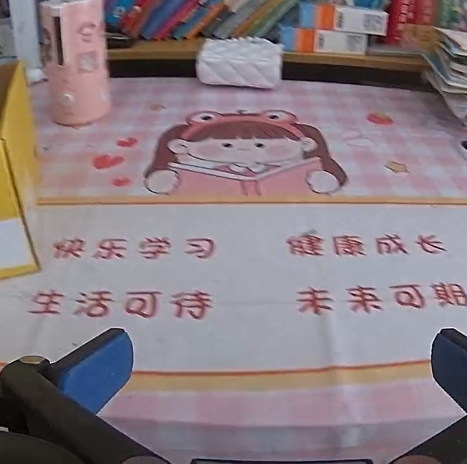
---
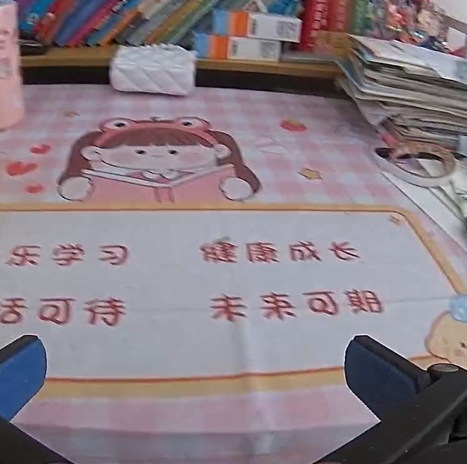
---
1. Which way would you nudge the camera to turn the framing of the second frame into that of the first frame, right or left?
left
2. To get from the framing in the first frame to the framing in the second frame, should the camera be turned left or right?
right
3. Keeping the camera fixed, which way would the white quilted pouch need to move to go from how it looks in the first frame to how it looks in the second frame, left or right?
left
